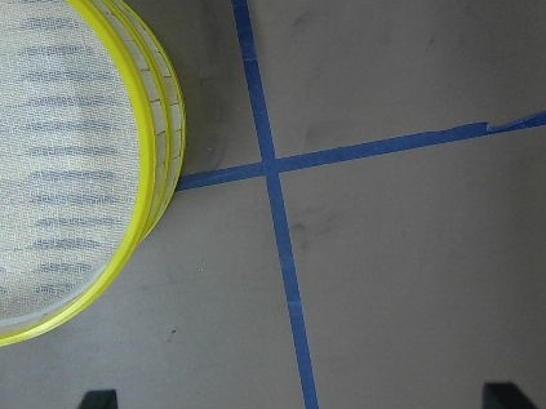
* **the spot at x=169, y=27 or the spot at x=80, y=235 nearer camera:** The spot at x=80, y=235
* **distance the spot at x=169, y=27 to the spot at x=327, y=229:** 18.0 centimeters
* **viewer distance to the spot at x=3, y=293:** 34.3 centimeters
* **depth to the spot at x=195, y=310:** 44.6 centimeters
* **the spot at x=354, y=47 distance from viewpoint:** 40.5 centimeters
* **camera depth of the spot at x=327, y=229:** 43.4 centimeters
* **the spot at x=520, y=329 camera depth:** 45.2 centimeters
